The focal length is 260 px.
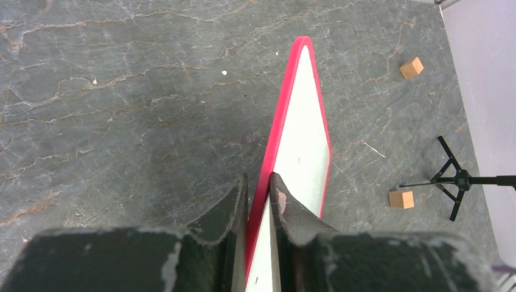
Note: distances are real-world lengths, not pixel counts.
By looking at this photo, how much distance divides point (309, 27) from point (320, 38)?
2.8cm

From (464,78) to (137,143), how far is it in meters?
0.79

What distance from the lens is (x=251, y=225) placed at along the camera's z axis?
133mm

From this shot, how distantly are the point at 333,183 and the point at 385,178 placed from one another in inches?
5.21

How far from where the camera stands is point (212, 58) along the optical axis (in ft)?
1.19

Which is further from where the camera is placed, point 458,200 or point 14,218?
point 458,200

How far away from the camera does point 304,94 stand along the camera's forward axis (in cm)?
18.9

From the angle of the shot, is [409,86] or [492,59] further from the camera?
[492,59]

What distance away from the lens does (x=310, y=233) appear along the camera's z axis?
2.80 inches

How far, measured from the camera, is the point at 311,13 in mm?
457

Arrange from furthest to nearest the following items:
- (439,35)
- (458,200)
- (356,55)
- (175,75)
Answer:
(439,35)
(458,200)
(356,55)
(175,75)

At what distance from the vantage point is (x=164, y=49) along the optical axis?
1.093 ft

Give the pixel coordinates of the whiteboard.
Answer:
(304, 139)

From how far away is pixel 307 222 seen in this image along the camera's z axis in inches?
3.16

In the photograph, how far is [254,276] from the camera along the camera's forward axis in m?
0.14

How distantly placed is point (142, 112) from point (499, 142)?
0.81 m

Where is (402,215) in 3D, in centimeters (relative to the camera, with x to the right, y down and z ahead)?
(27.4, 13.4, 50.8)

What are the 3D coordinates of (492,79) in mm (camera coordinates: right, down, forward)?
(563, -167, 638)
